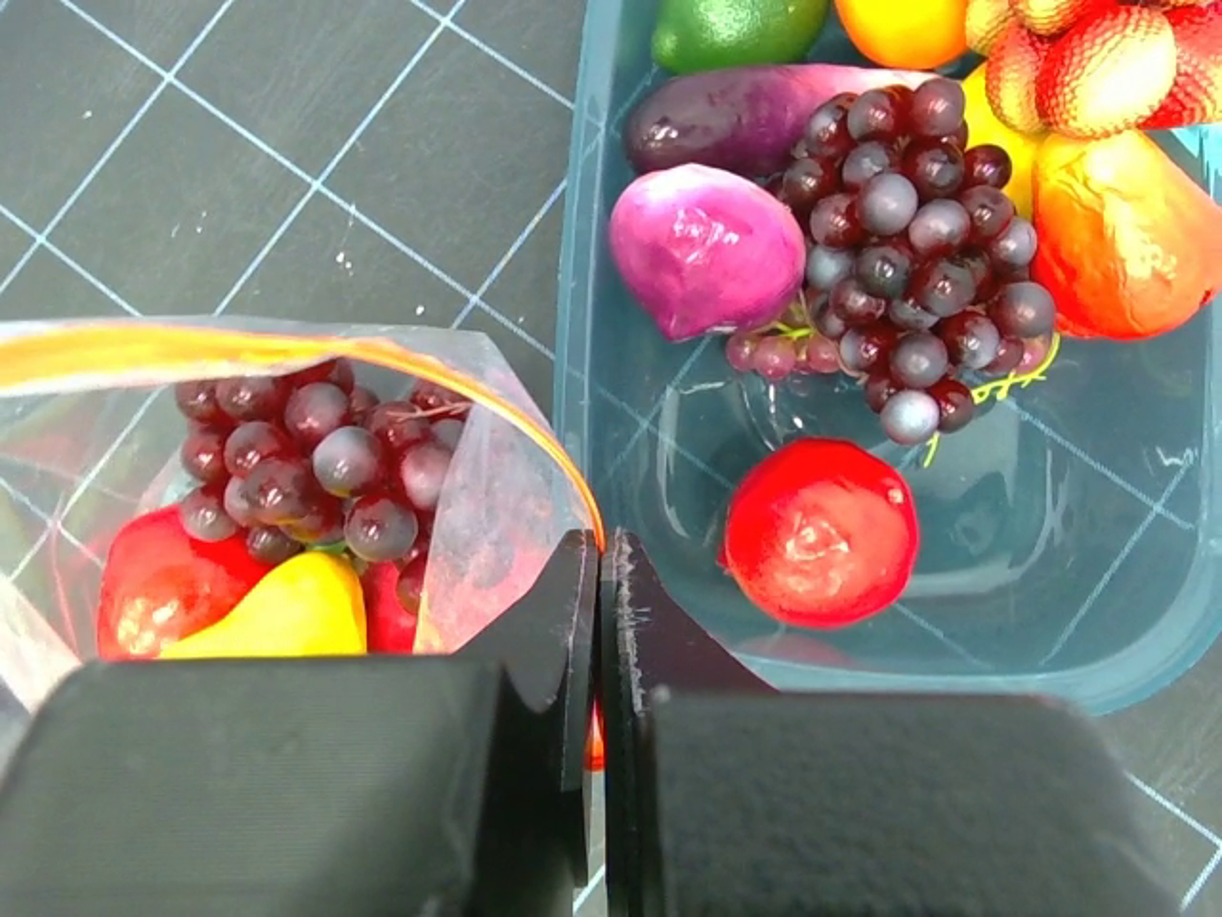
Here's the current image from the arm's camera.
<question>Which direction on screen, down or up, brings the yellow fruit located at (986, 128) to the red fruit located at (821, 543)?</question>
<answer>down</answer>
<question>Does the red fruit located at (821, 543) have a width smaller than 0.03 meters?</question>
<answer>no</answer>
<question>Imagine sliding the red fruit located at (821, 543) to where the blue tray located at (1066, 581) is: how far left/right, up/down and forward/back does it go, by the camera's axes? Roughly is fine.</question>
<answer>right: 0.13 meters; down: 0.03 meters; forward: 0.06 meters</answer>
